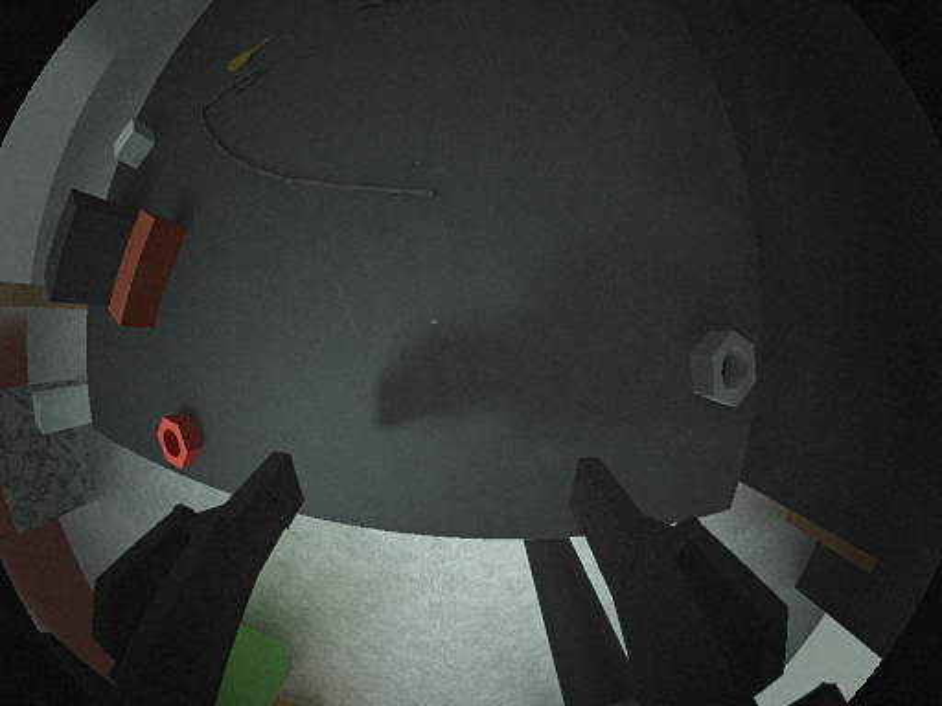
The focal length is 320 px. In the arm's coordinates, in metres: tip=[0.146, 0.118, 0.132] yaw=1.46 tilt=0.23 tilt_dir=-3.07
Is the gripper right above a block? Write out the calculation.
Block: pixel (146, 271)
Where the gripper would land: (442, 445)
Offset right in the picture ~ -0.204 m
Offset up in the picture ~ 0.101 m
Picture right, in the arm's axes = (cos(yaw), sin(yaw)) = (cos(1.46), sin(1.46)) = (0.111, 0.994)
Picture up, in the arm's axes = (-sin(yaw), cos(yaw)) = (-0.994, 0.111)
Move = offset right * picture right + offset up * picture up = -0.204 * (0.111, 0.994) + 0.101 * (-0.994, 0.111) = (-0.123, -0.192) m
Goal = tip + move = (0.146, 0.118) + (-0.123, -0.192) = (0.023, -0.074) m
Length of the move = sqrt((-0.123)**2 + (-0.192)**2) = 0.228 m
Lined up (within 0.02 m)? 0.228 >= 0.02, so no
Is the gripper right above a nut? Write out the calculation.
Nut: pixel (186, 440)
Where the gripper would land: (442, 445)
Offset right in the picture ~ -0.171 m
Offset up in the picture ~ -0.011 m
Picture right, in the arm's axes = (cos(yaw), sin(yaw)) = (cos(1.46), sin(1.46)) = (0.111, 0.994)
Picture up, in the arm's axes = (-sin(yaw), cos(yaw)) = (-0.994, 0.111)
Move = offset right * picture right + offset up * picture up = -0.171 * (0.111, 0.994) + (-0.011) * (-0.994, 0.111) = (-0.008, -0.171) m
Goal = tip + move = (0.146, 0.118) + (-0.008, -0.171) = (0.138, -0.053) m
Length of the move = sqrt((-0.008)**2 + (-0.171)**2) = 0.171 m
Lined up (within 0.02 m)? 0.171 >= 0.02, so no
